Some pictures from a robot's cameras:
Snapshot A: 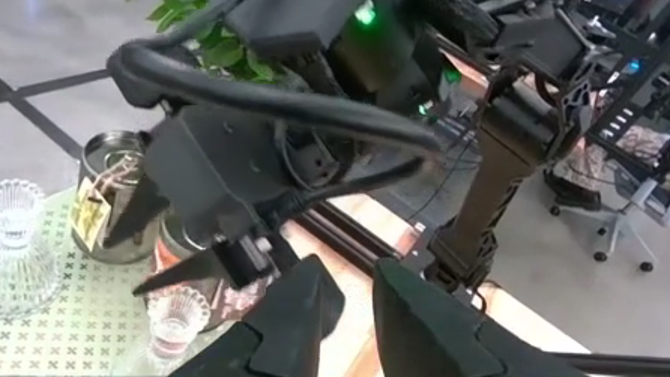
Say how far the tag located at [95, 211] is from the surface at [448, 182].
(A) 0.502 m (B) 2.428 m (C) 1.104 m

B

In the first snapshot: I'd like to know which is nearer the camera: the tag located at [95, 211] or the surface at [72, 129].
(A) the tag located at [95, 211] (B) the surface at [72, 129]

A

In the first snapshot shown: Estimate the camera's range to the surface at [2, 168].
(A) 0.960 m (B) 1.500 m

B

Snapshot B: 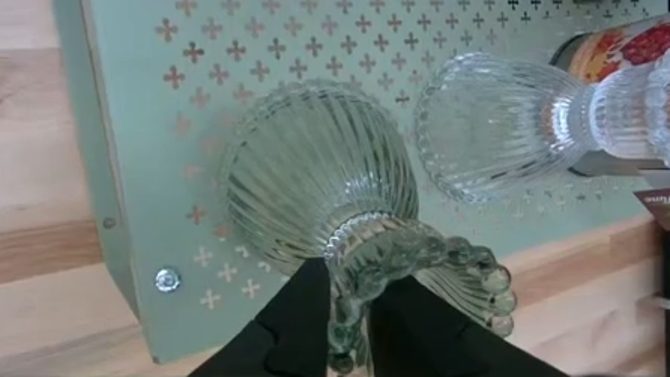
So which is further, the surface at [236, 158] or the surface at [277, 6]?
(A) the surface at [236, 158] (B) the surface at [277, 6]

B

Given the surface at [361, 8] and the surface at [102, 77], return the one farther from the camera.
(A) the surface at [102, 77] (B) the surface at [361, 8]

B

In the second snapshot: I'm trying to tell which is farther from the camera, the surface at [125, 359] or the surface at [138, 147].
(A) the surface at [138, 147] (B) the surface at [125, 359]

B

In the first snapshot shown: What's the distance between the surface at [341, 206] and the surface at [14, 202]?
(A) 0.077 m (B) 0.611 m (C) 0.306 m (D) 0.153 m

B

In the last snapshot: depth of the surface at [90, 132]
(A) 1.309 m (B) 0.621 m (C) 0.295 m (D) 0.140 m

C

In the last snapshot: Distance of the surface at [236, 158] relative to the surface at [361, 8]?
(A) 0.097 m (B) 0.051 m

A

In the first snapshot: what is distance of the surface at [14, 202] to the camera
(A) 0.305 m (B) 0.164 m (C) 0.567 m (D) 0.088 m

A

